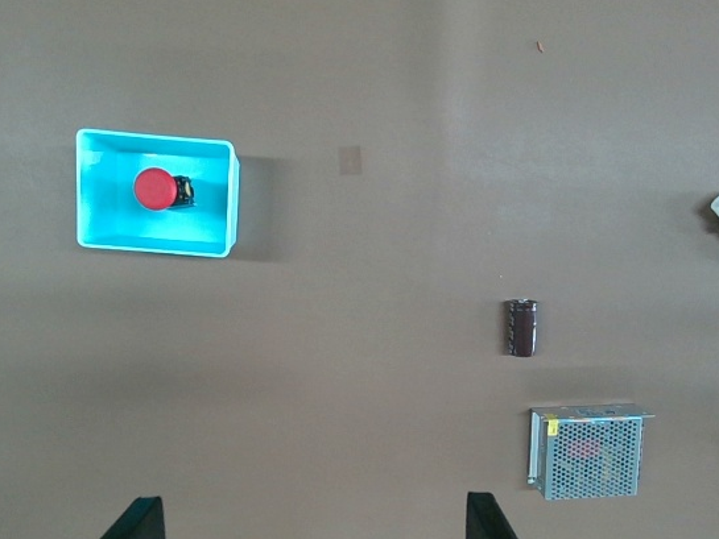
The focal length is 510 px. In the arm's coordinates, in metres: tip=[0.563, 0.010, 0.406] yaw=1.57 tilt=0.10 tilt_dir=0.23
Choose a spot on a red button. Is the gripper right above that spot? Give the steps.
Red button: at (155, 186)
Spot straight below the gripper: (332, 300)
Gap right in the image ≈ -0.160 m
Gap up in the image ≈ 0.125 m
Image right, in the arm's axes = (cos(yaw), sin(yaw)) = (cos(1.57), sin(1.57)) = (0.001, 1.000)
Image up, in the arm's axes = (-sin(yaw), cos(yaw)) = (-1.000, 0.001)
Move = gap right * image right + gap up * image up = -0.160 * (0.001, 1.000) + 0.125 * (-1.000, 0.001) = (-0.125, -0.160) m
Target = tip + move = (0.563, 0.010) + (-0.125, -0.160) = (0.438, -0.150) m
Length of the move = sqrt((-0.125)^2 + (-0.160)^2) = 0.203 m
Lined up (within 0.02 m)? 0.203 >= 0.02, so no
